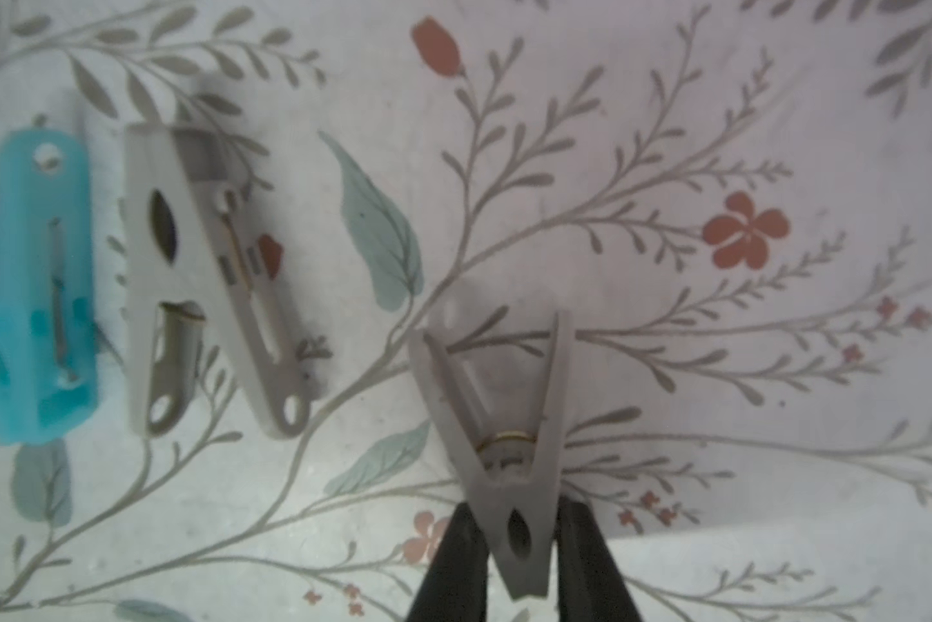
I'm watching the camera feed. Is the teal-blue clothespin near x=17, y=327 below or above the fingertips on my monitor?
above
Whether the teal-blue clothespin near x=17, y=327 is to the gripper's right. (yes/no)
no
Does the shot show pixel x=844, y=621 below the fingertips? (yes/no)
yes
